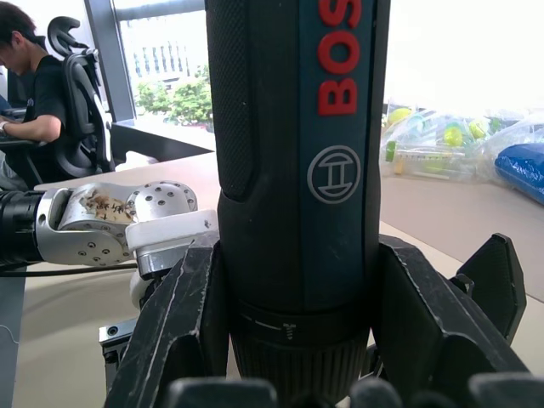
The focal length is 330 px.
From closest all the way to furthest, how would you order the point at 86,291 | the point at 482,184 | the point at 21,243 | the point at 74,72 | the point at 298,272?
1. the point at 298,272
2. the point at 21,243
3. the point at 86,291
4. the point at 482,184
5. the point at 74,72

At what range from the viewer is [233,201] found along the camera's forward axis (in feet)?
0.23

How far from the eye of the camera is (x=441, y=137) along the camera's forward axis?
1.701 ft

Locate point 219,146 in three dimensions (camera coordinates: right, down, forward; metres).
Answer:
(-0.011, -0.011, 0.068)

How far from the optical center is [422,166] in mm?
519

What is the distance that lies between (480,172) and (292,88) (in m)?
0.53

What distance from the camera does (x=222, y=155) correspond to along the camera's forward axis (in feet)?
0.22

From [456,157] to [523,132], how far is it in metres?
0.09

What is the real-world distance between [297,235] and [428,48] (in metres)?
0.95

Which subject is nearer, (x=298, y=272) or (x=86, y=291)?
(x=298, y=272)

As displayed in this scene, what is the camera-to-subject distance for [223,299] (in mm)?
77

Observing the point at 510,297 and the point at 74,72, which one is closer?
the point at 510,297

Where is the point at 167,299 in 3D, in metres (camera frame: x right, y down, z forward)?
(-0.020, 0.018, 0.062)

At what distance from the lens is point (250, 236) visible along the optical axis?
68mm

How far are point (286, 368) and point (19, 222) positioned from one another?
0.26 metres

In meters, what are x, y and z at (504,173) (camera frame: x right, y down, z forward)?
(0.329, -0.040, 0.460)

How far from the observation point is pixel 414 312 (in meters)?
0.06

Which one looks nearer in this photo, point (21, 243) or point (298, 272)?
point (298, 272)

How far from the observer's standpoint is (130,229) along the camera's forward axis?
0.16m

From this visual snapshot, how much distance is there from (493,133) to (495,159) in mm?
56

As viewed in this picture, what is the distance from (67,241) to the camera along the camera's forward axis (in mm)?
244

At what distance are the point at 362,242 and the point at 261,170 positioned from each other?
0.03m

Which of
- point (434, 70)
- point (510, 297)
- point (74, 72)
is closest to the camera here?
point (510, 297)
